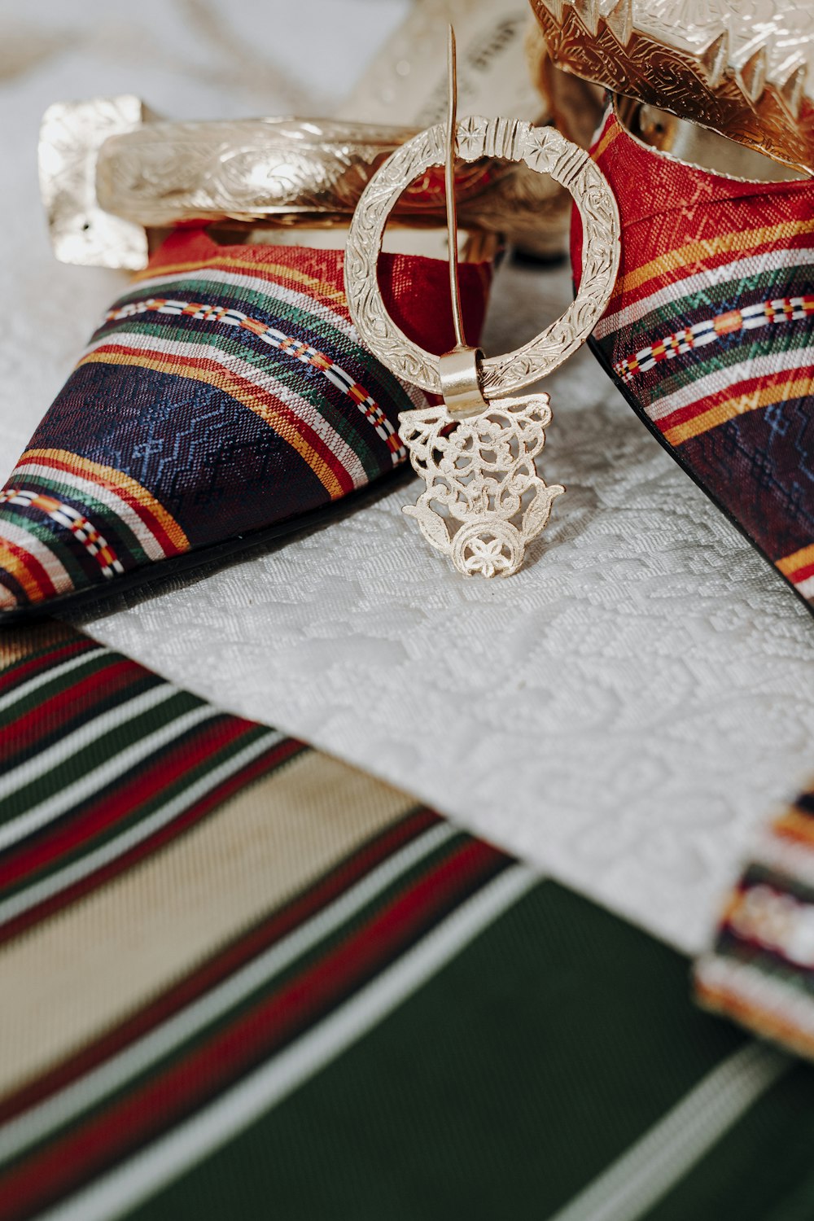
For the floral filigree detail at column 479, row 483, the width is 35 millimetres.
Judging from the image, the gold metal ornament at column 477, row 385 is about 120 millimetres long.
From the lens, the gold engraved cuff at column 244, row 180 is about 391 millimetres away.
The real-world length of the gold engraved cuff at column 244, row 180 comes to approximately 128 millimetres.
